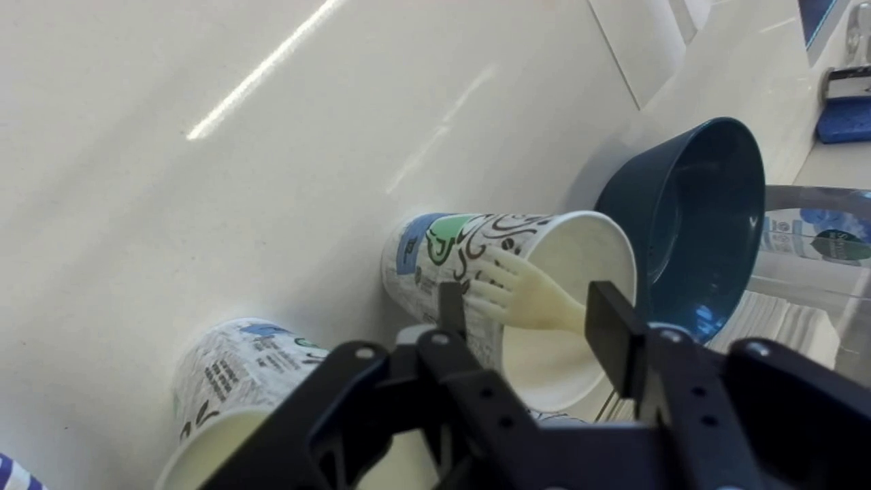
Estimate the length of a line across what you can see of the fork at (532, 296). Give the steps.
Real size ~ 2.2 cm
Opposite edges: (519, 327), (544, 272)
Apparent size = sqrt((544 - 519)**2 + (327 - 272)**2) = 60 px
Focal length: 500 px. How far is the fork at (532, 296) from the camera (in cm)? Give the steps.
Distance = focal length * real size / apparent size = 500 * 2.2 / 60 = 18.3 cm
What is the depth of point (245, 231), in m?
0.235
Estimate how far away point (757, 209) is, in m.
0.413
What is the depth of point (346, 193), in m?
0.261
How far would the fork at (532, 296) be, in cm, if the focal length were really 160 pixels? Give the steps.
Distance = focal length * real size / apparent size = 160 * 2.2 / 60 = 5.9 cm
